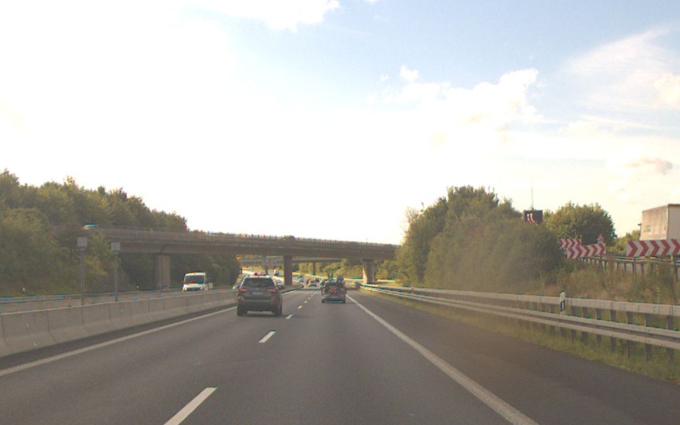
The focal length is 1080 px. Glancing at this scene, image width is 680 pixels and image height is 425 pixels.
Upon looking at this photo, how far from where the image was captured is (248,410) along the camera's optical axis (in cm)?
1277

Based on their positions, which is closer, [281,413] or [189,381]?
[281,413]

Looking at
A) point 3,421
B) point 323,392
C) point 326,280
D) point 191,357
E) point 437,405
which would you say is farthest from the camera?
point 326,280

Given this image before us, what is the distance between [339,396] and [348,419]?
2302mm

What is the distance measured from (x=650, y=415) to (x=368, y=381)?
16.5 feet

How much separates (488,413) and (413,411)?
0.89 metres

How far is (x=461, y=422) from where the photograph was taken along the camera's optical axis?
39.2ft

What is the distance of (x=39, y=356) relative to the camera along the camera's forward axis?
835 inches

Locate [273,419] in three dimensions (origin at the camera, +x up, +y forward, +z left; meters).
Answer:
(-2.21, 12.07, 0.74)

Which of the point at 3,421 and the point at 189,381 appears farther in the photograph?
the point at 189,381

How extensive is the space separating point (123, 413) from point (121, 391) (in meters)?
2.53

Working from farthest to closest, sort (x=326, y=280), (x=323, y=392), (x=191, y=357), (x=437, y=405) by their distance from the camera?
1. (x=326, y=280)
2. (x=191, y=357)
3. (x=323, y=392)
4. (x=437, y=405)

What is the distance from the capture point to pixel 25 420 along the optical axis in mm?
11699

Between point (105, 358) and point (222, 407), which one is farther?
point (105, 358)

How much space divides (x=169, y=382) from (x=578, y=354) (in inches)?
422

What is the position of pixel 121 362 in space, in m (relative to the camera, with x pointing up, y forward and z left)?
(-2.64, 20.00, 4.04)

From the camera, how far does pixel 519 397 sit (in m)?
14.7

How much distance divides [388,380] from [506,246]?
1779 inches

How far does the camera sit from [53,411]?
12.6 meters

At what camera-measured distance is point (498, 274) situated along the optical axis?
61285 mm

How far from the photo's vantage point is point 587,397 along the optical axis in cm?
1475

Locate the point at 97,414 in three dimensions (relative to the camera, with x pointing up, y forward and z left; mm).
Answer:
(-2213, 12426, 2789)

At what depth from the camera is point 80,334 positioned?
27.7m
